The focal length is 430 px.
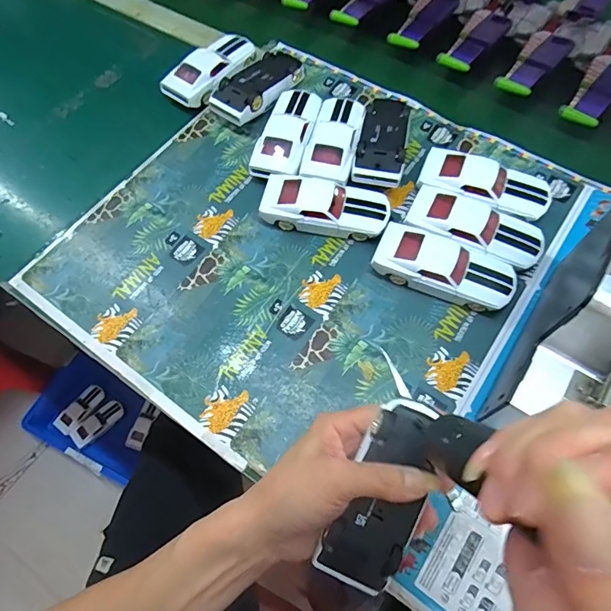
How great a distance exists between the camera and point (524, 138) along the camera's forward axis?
1.867ft

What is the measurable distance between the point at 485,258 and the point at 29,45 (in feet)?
2.179

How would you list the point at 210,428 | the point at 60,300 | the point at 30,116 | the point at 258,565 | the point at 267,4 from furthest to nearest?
the point at 267,4, the point at 30,116, the point at 60,300, the point at 210,428, the point at 258,565

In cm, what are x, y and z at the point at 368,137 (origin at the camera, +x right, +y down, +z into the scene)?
(6.8, -18.1, 46.6)

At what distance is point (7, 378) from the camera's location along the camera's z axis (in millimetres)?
1031

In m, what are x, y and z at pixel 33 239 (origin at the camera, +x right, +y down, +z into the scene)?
(-0.293, -0.071, 0.466)

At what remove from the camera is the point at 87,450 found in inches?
43.03

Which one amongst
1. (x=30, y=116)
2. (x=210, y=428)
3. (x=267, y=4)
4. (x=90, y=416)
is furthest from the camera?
(x=90, y=416)

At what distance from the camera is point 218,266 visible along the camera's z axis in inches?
17.56

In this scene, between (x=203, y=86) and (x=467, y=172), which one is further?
(x=203, y=86)

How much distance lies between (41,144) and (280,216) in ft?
1.089

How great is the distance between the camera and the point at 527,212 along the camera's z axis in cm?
44.0

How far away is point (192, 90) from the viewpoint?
0.522m

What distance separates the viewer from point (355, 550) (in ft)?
0.954

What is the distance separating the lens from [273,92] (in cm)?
51.3

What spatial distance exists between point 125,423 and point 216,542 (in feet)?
3.038

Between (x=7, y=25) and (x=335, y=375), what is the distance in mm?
697

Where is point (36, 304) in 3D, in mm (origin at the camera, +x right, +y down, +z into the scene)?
(-264, -1, 427)

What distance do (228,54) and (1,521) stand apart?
114.5 cm

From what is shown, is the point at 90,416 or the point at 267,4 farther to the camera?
the point at 90,416

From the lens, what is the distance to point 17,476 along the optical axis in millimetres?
1082

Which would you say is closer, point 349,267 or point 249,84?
point 349,267

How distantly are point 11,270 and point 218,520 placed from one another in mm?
343
